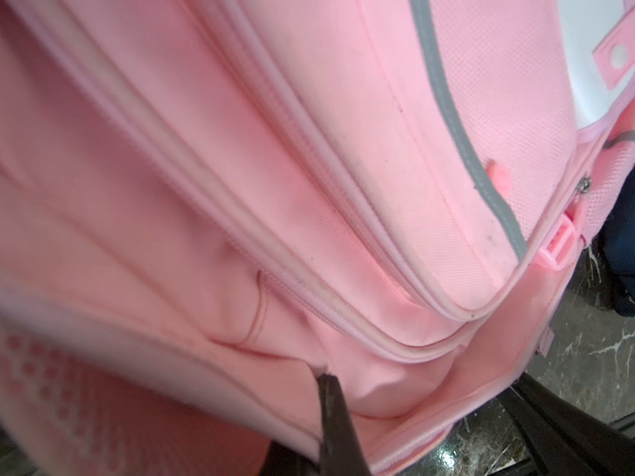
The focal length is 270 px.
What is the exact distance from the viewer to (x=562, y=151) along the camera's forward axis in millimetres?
125

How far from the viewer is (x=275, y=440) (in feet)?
0.215

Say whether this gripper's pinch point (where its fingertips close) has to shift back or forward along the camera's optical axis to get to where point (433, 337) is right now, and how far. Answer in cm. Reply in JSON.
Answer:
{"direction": "forward", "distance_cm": 3.2}

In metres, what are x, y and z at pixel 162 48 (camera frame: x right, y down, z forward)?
(-0.032, -0.037, 0.054)

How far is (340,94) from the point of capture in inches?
2.60

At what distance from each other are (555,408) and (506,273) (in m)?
0.076

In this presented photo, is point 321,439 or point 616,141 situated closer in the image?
point 321,439

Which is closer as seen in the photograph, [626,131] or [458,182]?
[458,182]

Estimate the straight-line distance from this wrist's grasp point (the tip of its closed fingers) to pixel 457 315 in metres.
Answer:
0.071

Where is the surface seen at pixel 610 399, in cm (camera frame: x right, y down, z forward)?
(41.8, 21.5, 38.5)

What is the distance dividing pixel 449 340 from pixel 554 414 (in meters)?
0.069

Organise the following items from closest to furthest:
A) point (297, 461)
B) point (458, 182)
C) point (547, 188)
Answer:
point (297, 461)
point (458, 182)
point (547, 188)

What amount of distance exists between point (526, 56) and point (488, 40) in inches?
0.91

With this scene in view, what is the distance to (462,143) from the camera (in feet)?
0.305

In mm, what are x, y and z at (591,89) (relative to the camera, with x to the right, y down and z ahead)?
(131, -67, 129)

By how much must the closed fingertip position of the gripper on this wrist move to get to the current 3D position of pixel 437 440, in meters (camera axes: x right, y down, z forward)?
(0.059, 0.041, 0.033)

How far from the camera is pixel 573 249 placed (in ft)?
0.488

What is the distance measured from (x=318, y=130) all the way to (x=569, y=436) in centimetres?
18.0

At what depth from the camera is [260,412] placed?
70mm

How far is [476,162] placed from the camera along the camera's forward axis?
3.88 inches

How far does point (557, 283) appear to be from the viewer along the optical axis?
149 millimetres

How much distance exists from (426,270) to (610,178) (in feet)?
0.466

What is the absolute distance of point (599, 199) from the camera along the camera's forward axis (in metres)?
0.154

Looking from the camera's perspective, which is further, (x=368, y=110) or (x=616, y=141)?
(x=616, y=141)

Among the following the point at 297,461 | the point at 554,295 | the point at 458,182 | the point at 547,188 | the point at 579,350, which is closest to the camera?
the point at 297,461

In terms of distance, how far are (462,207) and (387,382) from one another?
0.263 feet

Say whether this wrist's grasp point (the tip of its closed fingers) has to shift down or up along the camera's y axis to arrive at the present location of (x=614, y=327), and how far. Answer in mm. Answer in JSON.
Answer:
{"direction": "down", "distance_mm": 65}
